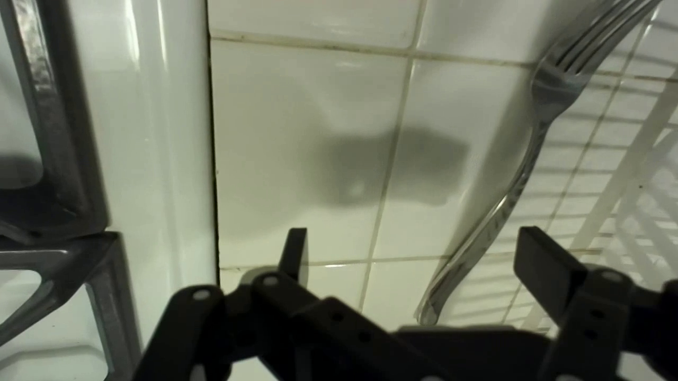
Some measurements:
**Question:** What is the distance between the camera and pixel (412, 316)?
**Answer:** That's 9.9 in.

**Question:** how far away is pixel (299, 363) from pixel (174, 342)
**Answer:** The distance is about 1.2 in.

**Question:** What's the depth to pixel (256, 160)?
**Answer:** Estimated at 6.7 in.

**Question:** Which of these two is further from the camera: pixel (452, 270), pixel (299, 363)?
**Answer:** Pixel (452, 270) lies farther out.

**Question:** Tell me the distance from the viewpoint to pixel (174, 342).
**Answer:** It's about 3.5 in away.

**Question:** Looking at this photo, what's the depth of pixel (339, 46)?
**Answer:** That's 6.0 in.

